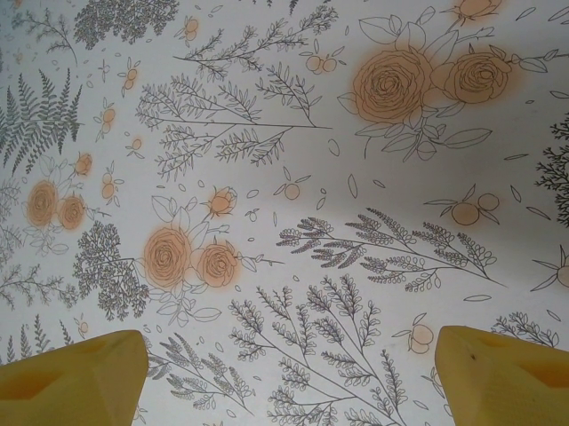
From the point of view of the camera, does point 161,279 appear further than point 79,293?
No

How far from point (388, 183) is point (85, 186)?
23.0cm

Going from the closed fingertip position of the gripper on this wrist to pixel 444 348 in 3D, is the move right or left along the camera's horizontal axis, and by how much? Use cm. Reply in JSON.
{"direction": "right", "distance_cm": 4.0}

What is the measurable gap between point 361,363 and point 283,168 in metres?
0.11

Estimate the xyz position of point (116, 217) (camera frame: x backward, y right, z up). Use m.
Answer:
(-0.253, -0.125, -0.004)

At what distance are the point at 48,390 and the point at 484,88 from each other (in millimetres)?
195

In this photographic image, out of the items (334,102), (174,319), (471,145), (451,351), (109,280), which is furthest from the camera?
(109,280)

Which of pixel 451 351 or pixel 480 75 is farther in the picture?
pixel 480 75

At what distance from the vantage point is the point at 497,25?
0.544 feet

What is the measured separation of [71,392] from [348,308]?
0.444 feet

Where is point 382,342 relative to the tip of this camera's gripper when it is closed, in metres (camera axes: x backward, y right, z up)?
(-0.075, 0.045, -0.028)

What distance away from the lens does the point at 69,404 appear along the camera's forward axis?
6.3cm

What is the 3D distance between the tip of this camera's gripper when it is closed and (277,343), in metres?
0.10

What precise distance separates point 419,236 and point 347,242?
0.117 feet

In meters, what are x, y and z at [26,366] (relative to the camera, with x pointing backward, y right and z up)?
(-0.071, -0.054, -0.032)

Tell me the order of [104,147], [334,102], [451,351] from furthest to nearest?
[104,147]
[334,102]
[451,351]

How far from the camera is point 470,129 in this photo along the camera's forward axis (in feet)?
0.54

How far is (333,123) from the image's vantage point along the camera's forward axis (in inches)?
7.61

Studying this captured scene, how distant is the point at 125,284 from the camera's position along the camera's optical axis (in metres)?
0.24

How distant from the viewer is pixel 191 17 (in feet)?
0.82

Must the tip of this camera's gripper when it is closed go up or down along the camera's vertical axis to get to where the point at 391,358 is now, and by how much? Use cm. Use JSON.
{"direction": "down", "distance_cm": 3.4}

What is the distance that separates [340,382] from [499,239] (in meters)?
0.10

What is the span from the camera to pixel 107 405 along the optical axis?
7.5cm

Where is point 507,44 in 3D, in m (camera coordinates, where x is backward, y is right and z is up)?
(-0.163, 0.105, 0.080)

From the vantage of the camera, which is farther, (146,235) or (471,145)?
(146,235)

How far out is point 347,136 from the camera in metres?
0.19

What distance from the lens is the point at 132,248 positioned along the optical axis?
0.24 meters
